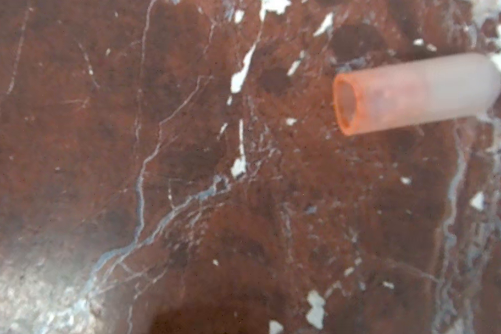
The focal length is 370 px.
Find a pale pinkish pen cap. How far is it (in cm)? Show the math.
Location: (444, 87)
Edge pixels: (413, 61), (423, 123)
Size in the image = sqrt((423 - 413)^2 + (123 - 61)^2) = 63 px
Actual size: about 1.6 cm
Depth = focal length * actual size / size in the image = 370 * 1.6 / 63 = 9.4 cm
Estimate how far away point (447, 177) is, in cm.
10.2
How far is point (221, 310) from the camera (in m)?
0.099
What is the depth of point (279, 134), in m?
0.103
